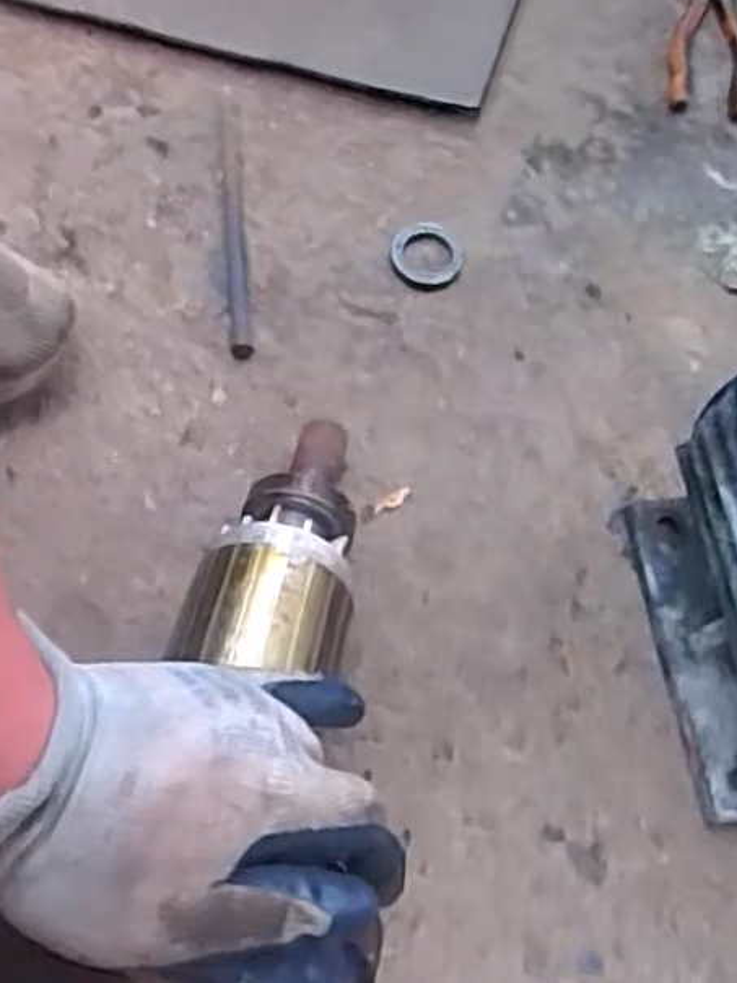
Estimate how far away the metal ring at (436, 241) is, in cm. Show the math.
Edges: (389, 257), (464, 257)
True span ≈ 4.9 cm
Apparent span = 464 − 389 = 75 px
Focal length ≈ 1080 px
Distance = focal length × true span ÷ apparent span = 1080 × 4.9 ÷ 75 = 70.6 cm
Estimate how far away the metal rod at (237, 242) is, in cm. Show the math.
Edges: (226, 94), (242, 360)
True span ≈ 17.4 cm
Apparent span = √((242 − 226)² + (360 − 94)²) = 266 px
Distance = focal length × true span ÷ apparent span = 1080 × 17.4 ÷ 266 = 70.6 cm
